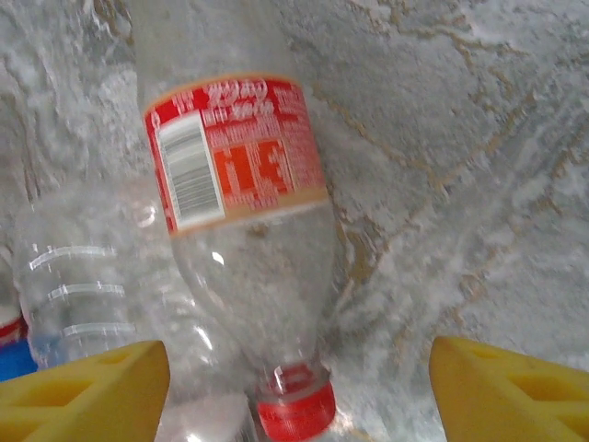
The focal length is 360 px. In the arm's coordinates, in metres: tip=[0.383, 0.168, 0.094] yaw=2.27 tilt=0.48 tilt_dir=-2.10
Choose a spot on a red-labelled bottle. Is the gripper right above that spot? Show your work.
Red-labelled bottle: at (235, 156)
Spot straight below the gripper: (327, 298)
Error right in the picture ≈ -0.021 m
Error up in the picture ≈ 0.056 m
Picture right, in the arm's axes = (cos(yaw), sin(yaw)) = (cos(2.27), sin(2.27)) = (-0.644, 0.765)
Picture up, in the arm's axes = (-sin(yaw), cos(yaw)) = (-0.765, -0.644)
Move = error right × picture right + error up × picture up = -0.021 × (-0.644, 0.765) + 0.056 × (-0.765, -0.644) = (-0.029, -0.052) m
Target = tip + move = (0.383, 0.168) + (-0.029, -0.052) = (0.354, 0.116) m
Length of the move = √((-0.029)² + (-0.052)²) = 0.060 m
Lined up (within 0.02 m)? 0.060 ≥ 0.02, so no
